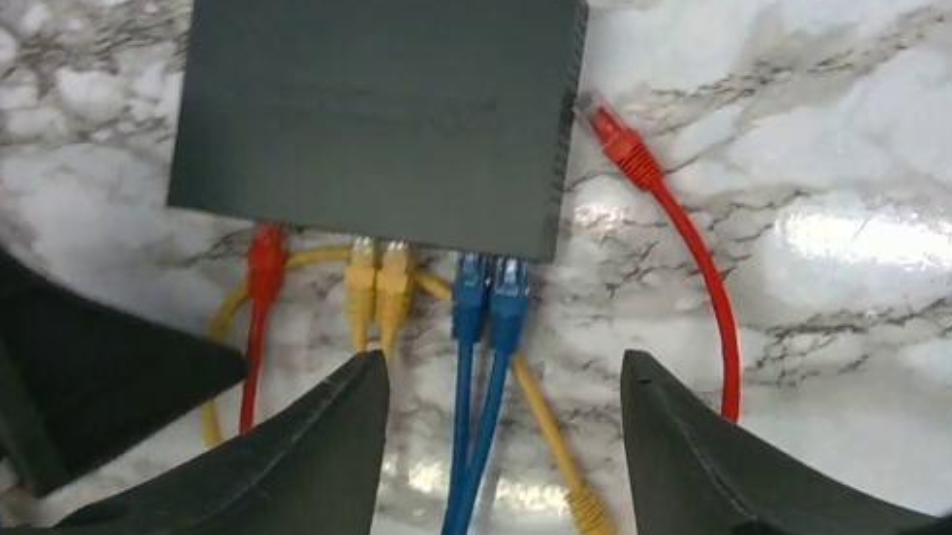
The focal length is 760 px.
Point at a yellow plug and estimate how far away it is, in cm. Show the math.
Location: (396, 278)
Edges: (396, 243), (396, 340)
Apparent size = 340 − 243 = 97 px
True size ≈ 3.8 cm
Depth = focal length × true size ÷ apparent size = 760 × 3.8 ÷ 97 = 29.8 cm
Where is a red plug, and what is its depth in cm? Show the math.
Location: (625, 146)
Edges: (582, 102), (658, 182)
Apparent size = √((658 − 582)² + (182 − 102)²) = 110 px
True size ≈ 4.3 cm
Depth = focal length × true size ÷ apparent size = 760 × 4.3 ÷ 110 = 29.7 cm
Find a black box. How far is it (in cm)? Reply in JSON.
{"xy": [361, 103], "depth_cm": 28.6}
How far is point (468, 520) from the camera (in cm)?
29.4
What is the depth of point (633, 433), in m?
0.137
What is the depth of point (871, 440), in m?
0.268
